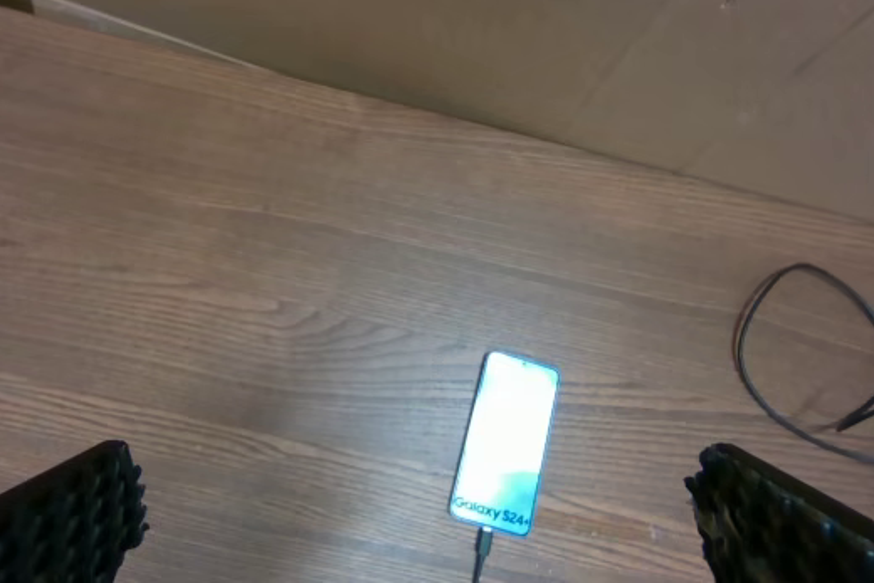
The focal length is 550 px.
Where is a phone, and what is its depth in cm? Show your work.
Location: (498, 472)
Edge pixels: (487, 526), (526, 360)
Size in the image = √((526 - 487)² + (526 - 360)²) = 171 px
True size ≈ 15.7 cm
Distance from the camera = focal length × true size / size in the image = 550 × 15.7 / 171 = 50.5 cm
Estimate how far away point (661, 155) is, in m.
0.611
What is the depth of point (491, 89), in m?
0.575
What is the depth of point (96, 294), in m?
0.508
